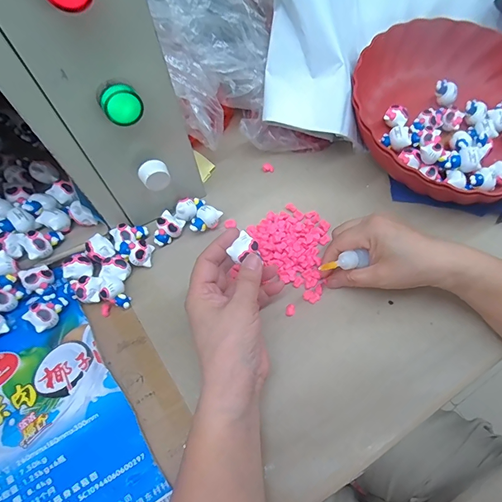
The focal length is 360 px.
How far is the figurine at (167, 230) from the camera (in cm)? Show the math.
Edges: (176, 216), (157, 245)
Real size ≈ 3.6 cm
Size in the image = sqrt((176 - 157)^2 + (245 - 216)^2) = 35 px
Distance = focal length * real size / size in the image = 360 * 3.6 / 35 = 37.0 cm
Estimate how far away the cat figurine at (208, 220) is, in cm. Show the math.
Edges: (210, 205), (195, 231)
Real size ≈ 3.2 cm
Size in the image = sqrt((210 - 195)^2 + (231 - 205)^2) = 30 px
Distance = focal length * real size / size in the image = 360 * 3.2 / 30 = 38.4 cm
